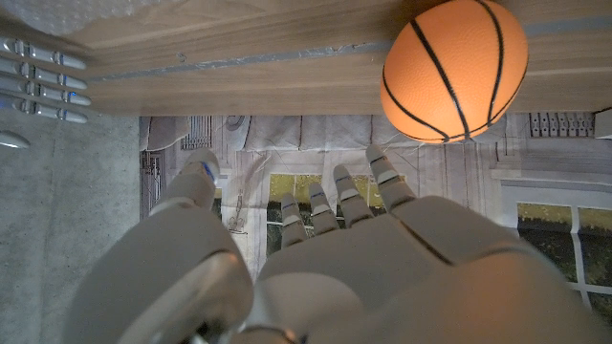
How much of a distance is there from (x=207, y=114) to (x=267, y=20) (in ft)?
1.598

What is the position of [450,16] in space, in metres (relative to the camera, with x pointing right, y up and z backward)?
(0.123, 0.122, -0.175)

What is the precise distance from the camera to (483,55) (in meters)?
0.164

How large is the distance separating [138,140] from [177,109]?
325 mm

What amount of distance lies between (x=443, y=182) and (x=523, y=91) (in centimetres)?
18.3

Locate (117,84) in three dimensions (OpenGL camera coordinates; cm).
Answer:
(-42.2, 19.7, -48.7)

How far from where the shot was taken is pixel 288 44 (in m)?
0.288

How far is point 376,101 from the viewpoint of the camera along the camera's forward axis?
1.476ft

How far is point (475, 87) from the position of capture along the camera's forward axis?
0.171 m

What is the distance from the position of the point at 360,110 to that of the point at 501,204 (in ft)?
1.088

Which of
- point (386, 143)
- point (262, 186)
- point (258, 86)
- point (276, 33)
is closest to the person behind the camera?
point (276, 33)

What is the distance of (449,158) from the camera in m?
0.458

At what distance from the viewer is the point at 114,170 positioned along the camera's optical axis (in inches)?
30.69

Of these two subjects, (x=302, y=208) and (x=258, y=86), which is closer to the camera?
(x=258, y=86)

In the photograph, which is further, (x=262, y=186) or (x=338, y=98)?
(x=262, y=186)

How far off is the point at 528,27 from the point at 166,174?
93.0 centimetres

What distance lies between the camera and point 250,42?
0.290 meters

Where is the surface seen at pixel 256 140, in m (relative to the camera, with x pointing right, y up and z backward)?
(-0.137, 0.105, -0.655)

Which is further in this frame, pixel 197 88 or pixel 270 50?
pixel 197 88

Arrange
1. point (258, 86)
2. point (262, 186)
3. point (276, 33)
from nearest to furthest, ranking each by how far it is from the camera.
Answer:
point (276, 33)
point (258, 86)
point (262, 186)

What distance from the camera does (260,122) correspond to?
649 mm

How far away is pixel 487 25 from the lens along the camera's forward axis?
0.163m

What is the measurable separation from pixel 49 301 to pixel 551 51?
1274 mm
